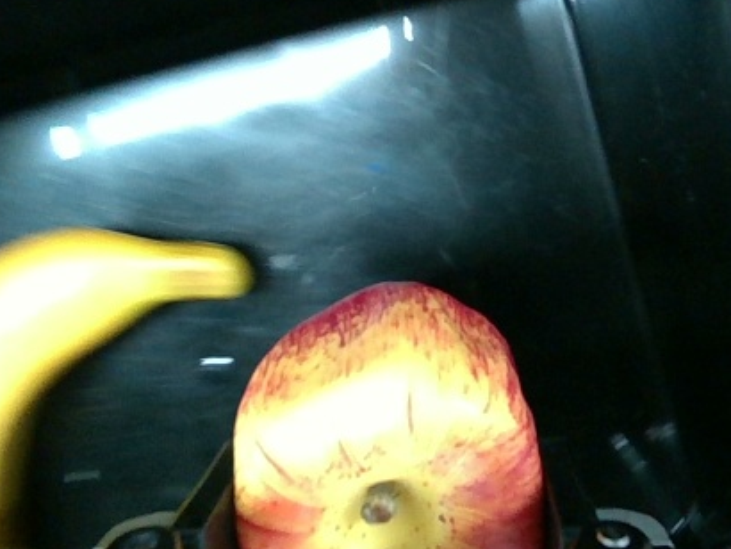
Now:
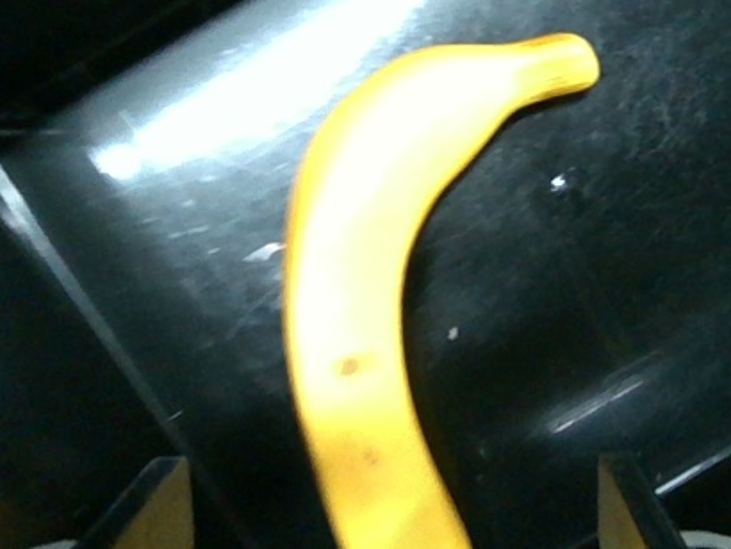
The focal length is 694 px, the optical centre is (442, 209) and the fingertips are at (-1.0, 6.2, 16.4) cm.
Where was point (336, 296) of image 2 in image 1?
out of view
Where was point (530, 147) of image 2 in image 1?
[190, 328]
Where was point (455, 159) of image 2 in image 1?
[75, 338]
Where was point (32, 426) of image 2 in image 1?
out of view
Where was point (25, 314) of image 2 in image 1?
out of view
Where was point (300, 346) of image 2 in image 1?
out of view
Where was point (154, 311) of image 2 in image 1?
out of view
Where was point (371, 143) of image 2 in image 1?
out of view
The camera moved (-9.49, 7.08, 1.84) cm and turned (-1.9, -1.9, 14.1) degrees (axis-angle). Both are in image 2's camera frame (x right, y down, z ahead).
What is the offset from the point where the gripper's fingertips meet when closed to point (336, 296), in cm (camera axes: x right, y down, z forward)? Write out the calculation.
Match in image 1: out of view, so can't triangulate
Estimated depth ≈ 18.3 cm
Right of the camera = (x - centre x) * depth / focal length = (336 - 442) * 18.3 / 694 = -2.8 cm
Down from the camera = (y - centre y) * depth / focal length = (296 - 209) * 18.3 / 694 = 2.3 cm
From the fingertips = (right, down, depth) - fingertips = (-2.8, 2.3, 18.3) - (-1.0, 6.2, 16.4) = (-1.8, -3.9, 1.9) cm
Between the fingers? no
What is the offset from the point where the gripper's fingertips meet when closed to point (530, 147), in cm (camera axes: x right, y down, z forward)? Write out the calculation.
Match in image 1: (190, 328)
Lens distortion: small
With the camera's turn undone = (190, 328) rotated by (1.9, 1.9, -14.1) degrees = (250, 357)
Shift in x = 250 - 530 = -280 px
Pixels from centre = 250 - 442 = -192 px
Depth = (focal length * move right - pixels from centre * move ahead) / shift = (694 * (-9.49) - (-192) * 1.84) / (-280) = (-6586.06 - (-353.28)) / (-280) = -6232.78 / (-280) = 22.3 cm
Right of the camera = (x - centre x) * depth / focal length = (530 - 442) * 22.3 / 694 = 2.8 cm
Down from the camera = (y - centre y) * depth / focal length = (147 - 209) * 22.3 / 694 = -2.0 cm
From the fingertips = (right, down, depth) - fingertips = (2.8, -2.0, 22.3) - (-1.0, 6.2, 16.4) = (3.8, -8.2, 5.9) cm
Between the fingers? no
